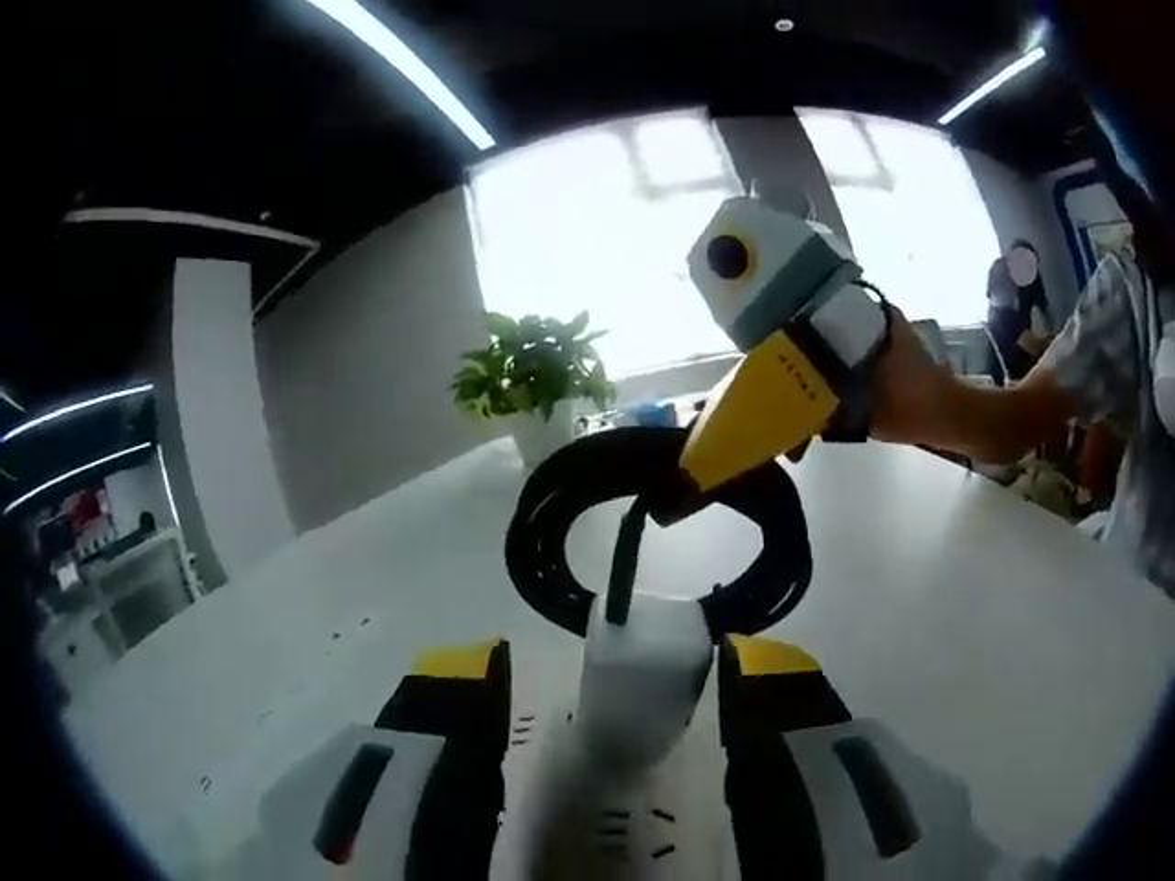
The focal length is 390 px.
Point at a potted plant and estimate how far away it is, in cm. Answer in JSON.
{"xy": [537, 366], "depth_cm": 76.8}
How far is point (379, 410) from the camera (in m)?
2.209
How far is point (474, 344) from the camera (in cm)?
211.5
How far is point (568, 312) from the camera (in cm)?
209.7
